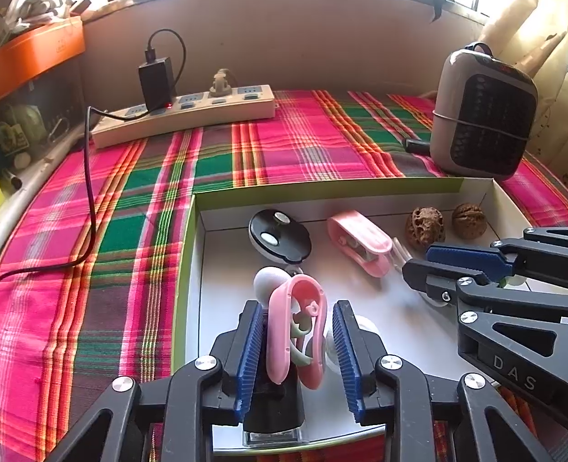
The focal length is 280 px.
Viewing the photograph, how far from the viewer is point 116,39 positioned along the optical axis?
35.6cm

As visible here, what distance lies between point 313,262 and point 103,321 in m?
0.140

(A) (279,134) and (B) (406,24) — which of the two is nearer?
(A) (279,134)

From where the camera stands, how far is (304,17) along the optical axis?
0.379m

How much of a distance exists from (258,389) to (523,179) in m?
0.384

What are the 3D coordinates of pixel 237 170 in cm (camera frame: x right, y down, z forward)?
(-4.2, -5.5, 24.8)

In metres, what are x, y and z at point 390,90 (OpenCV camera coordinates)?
(0.201, -0.273, 0.466)

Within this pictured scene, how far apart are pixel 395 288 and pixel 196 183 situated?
0.592ft

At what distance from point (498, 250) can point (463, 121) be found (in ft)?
0.491

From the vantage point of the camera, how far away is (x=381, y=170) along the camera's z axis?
9.82 inches

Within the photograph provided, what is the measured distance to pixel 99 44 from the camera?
0.351m

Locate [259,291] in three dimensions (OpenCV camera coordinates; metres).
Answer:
(-0.012, 0.031, 0.140)

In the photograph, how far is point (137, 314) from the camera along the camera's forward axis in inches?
5.86

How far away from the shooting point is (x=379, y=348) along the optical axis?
8.4 cm

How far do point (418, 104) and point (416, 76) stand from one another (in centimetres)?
9.2

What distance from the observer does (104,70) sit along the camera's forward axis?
0.387m

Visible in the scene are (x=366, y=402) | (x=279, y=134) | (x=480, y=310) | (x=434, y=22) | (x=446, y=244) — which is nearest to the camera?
(x=366, y=402)

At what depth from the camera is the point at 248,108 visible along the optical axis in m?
0.320

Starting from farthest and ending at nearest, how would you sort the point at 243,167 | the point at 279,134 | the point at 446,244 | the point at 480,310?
the point at 279,134 → the point at 243,167 → the point at 446,244 → the point at 480,310

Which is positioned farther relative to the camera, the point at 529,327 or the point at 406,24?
the point at 406,24

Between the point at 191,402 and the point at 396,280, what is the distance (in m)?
0.139

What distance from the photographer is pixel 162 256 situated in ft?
0.586

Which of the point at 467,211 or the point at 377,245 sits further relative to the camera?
the point at 467,211
